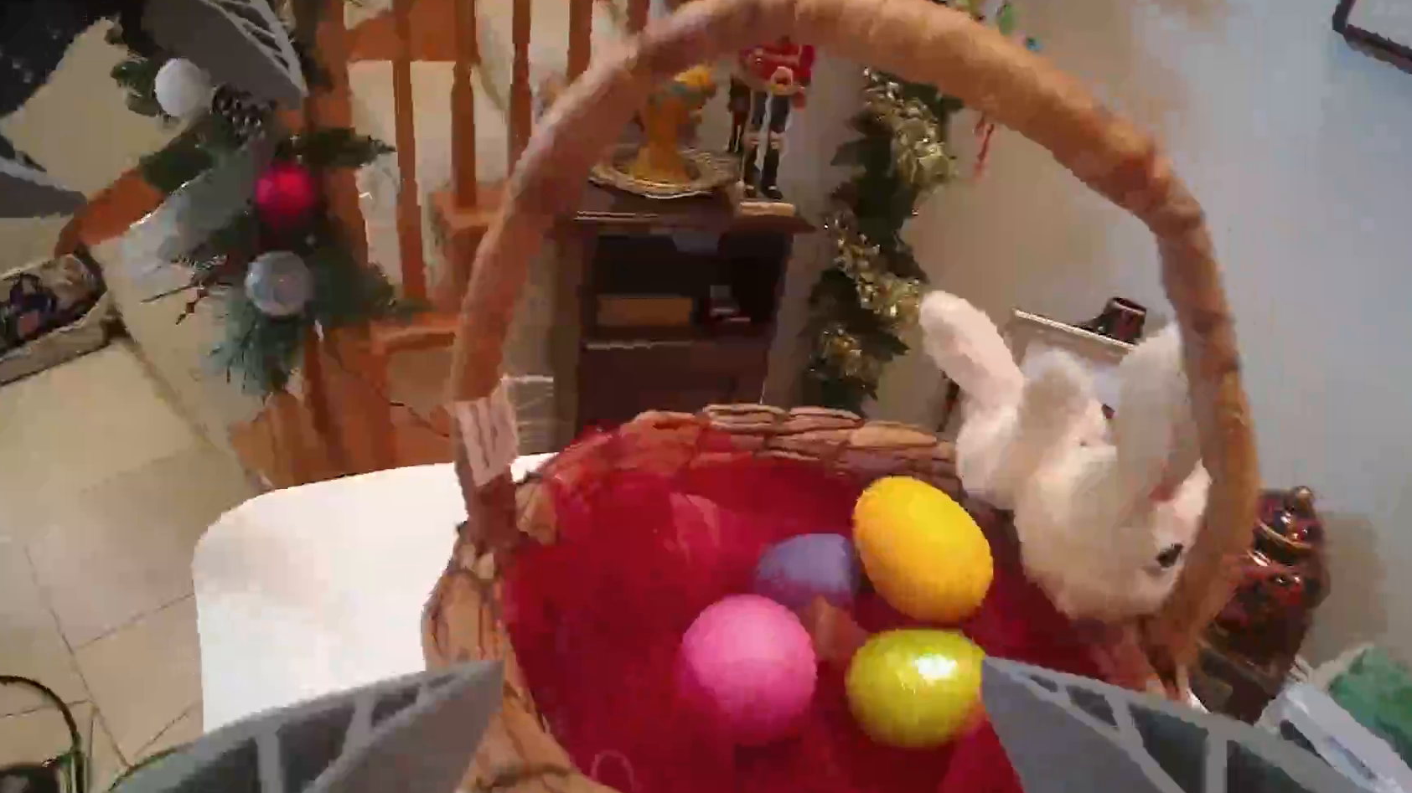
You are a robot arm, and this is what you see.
Prompt: For a two-finger grasp, how wide is the yellow easter egg @ (925, 553) in centimetres?
Response: Approx. 5.4 centimeters.

Prompt: How far from the camera would you say the pink egg @ (746, 657) is in centimetres?
Response: Approx. 21.6 centimeters.

Prompt: Grasp planning: width of the pink egg @ (746, 657) in centimetres?
Response: Approx. 3.4 centimeters.

Prompt: Depth of the white plush bunny @ (1104, 496) from the viewer in centimetres?
Response: Approx. 24.7 centimeters.

